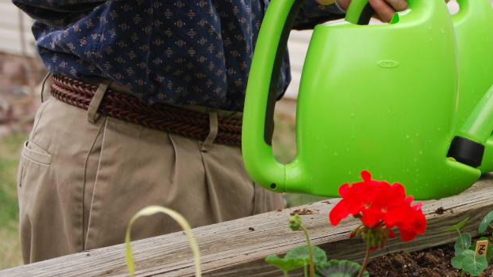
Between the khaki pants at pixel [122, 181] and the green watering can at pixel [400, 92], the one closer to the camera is the green watering can.
